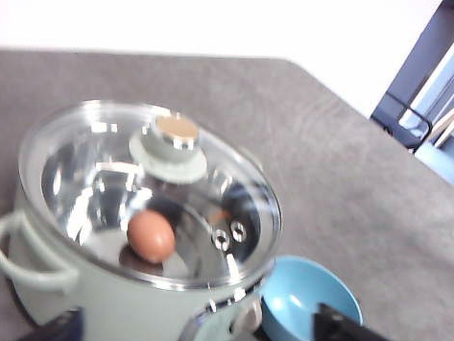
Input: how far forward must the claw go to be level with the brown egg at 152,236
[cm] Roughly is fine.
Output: 29 cm
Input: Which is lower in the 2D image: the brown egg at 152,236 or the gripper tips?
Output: the gripper tips
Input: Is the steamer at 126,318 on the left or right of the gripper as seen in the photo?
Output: left
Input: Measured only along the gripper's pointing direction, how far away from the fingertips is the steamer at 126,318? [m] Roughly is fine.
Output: 0.18 m
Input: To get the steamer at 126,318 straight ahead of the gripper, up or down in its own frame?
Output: down
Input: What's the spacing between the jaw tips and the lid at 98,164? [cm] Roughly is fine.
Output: 36 cm
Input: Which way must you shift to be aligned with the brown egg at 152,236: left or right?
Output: left
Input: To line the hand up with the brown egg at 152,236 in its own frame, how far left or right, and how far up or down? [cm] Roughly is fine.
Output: 5 cm left and 9 cm down
